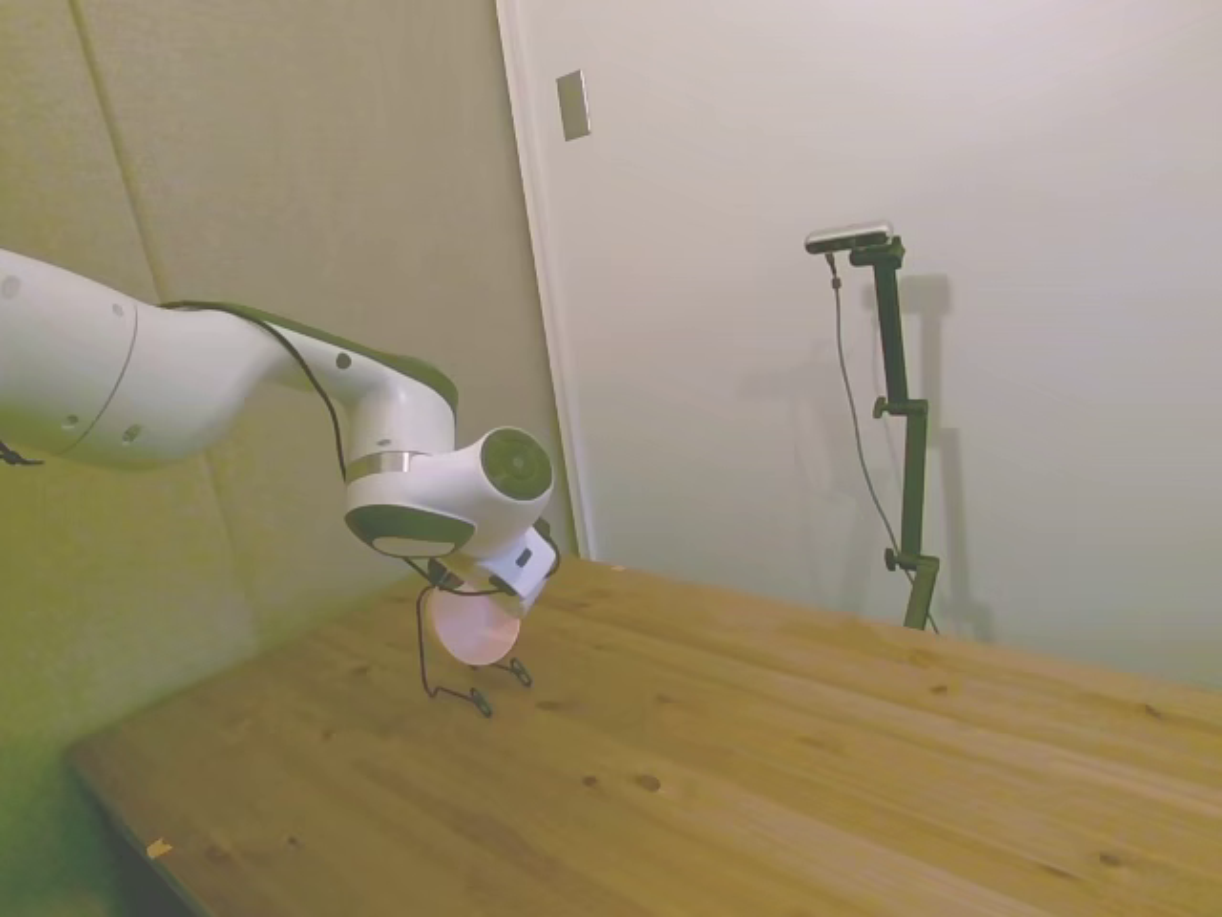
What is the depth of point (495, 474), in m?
0.627
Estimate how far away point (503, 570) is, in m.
0.750
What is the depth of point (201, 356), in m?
0.487
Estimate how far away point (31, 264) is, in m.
0.425
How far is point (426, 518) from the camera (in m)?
0.631
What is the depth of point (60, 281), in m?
0.430
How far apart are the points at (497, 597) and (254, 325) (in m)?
0.393
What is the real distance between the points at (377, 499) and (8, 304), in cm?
27.9
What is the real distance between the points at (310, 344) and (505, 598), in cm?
35.0
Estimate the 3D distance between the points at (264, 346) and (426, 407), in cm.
15.4
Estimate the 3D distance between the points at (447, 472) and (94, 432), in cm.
25.3
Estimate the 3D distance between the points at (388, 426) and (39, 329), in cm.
26.9
